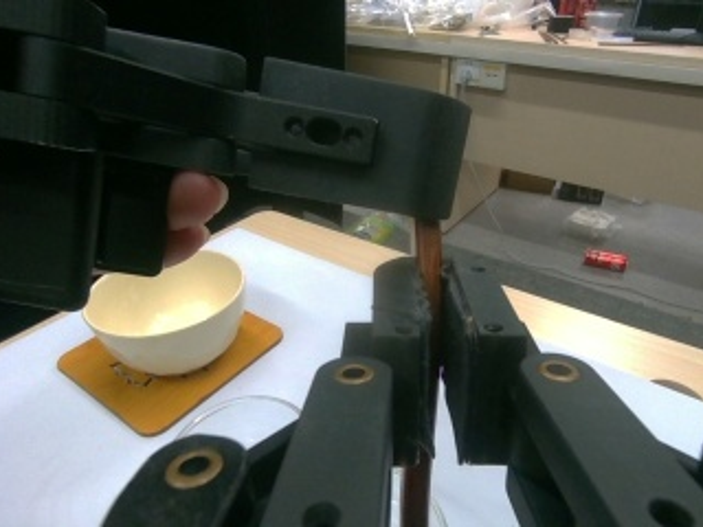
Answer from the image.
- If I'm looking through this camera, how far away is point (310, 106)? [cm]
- About 7.2 centimetres.
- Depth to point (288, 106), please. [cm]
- Point (288, 106) sits about 7.2 centimetres away.
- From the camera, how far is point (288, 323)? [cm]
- Around 45.2 centimetres.
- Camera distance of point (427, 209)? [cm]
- The camera is 7.7 centimetres from point (427, 209).
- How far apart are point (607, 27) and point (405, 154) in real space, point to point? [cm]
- It comes to 185.3 centimetres.
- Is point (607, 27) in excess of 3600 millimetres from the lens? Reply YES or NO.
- NO
